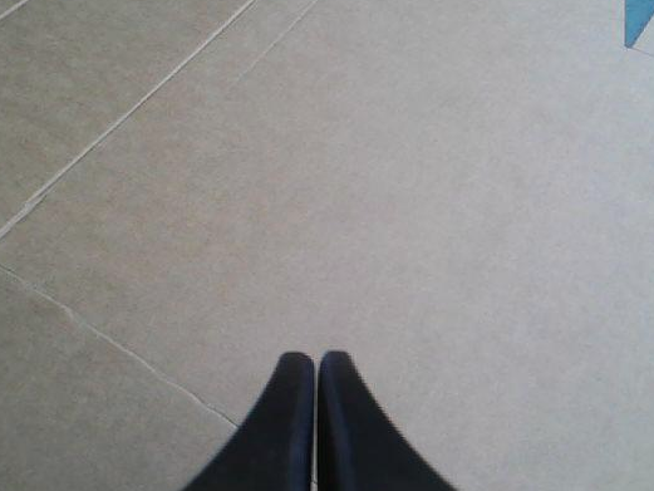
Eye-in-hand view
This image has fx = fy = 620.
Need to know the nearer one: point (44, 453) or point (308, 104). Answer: point (44, 453)
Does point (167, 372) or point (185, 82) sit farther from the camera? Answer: point (185, 82)
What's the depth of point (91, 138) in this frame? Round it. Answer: 11 in
